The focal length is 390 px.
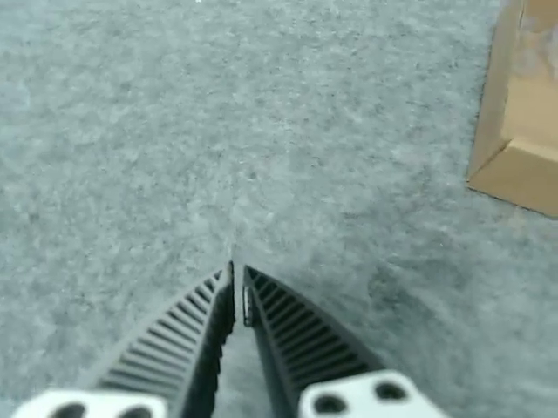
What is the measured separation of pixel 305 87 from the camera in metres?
0.24

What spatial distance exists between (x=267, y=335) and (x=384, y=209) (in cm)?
12.6

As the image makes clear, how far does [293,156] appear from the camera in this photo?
21.6cm

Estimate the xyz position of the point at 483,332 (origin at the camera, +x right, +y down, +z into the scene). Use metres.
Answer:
(0.093, 0.054, 0.179)

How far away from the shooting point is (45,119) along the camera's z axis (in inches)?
8.88

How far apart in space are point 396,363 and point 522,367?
0.06m

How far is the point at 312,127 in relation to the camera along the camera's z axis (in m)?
0.23

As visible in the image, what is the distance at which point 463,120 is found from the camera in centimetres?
23.3

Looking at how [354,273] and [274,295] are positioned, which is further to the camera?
[354,273]

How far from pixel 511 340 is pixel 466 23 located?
207 millimetres

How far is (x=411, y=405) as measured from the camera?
0.230ft

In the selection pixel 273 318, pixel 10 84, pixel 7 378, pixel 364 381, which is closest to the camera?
pixel 364 381

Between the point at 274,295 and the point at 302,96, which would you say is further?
the point at 302,96

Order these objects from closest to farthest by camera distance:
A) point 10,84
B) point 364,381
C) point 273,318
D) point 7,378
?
point 364,381, point 273,318, point 7,378, point 10,84

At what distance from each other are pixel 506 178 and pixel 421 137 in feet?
0.17

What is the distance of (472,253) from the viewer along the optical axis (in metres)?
0.20

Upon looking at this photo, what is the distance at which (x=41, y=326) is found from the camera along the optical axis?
0.18 m

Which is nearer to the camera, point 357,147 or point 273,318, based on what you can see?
point 273,318

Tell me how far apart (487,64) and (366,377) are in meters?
0.25

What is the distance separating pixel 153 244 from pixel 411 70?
0.618 ft

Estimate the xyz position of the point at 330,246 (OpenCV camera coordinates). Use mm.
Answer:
(25, 17, 195)

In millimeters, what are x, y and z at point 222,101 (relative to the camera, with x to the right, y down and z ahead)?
(-33, -65, 230)

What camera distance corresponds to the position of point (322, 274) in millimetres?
189
